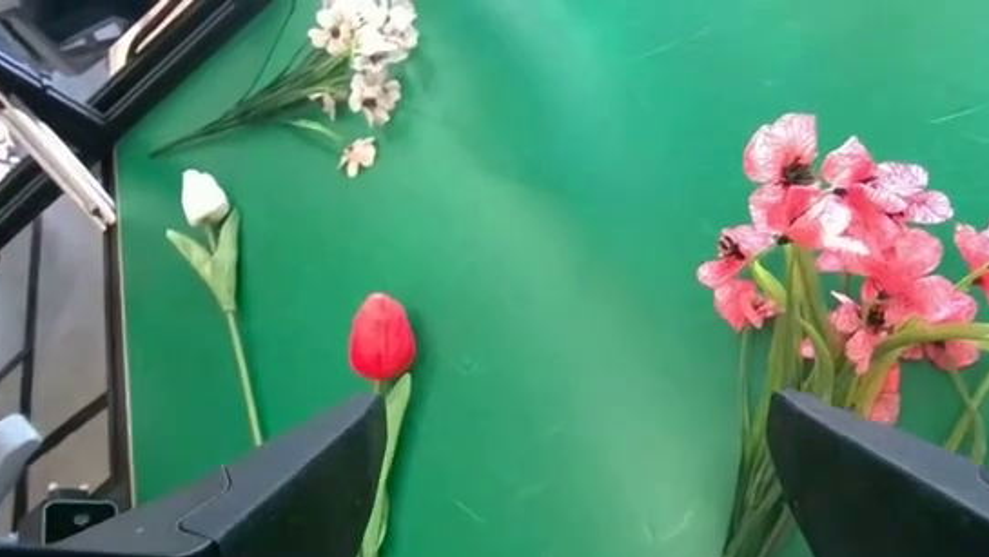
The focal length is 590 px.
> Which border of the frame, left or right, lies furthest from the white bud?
right
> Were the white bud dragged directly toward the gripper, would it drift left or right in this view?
right
